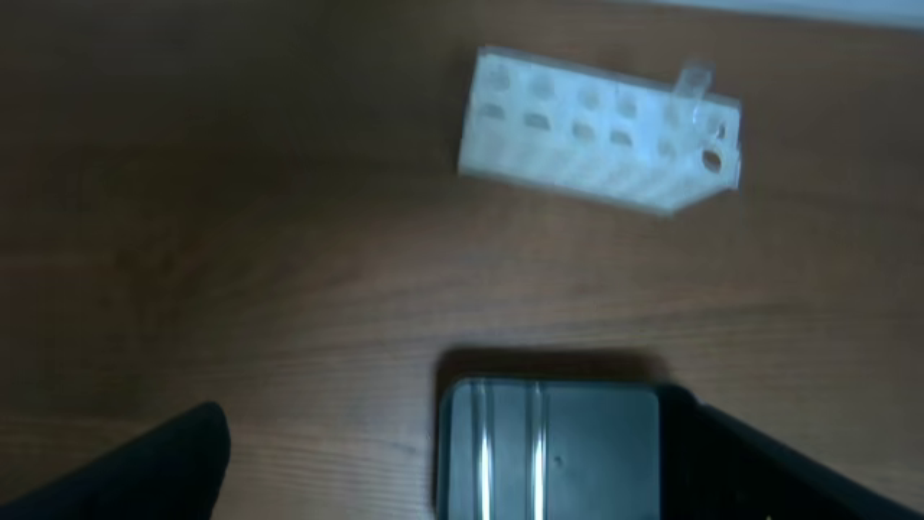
Project the fingertip-to-white perforated plastic rack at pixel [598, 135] vector onto the approach axis: how long is it?
Answer: 23.8 centimeters from the fingertips.
side-to-side offset of the white perforated plastic rack from fingertips
Answer: 8.7 centimeters to the right or so.
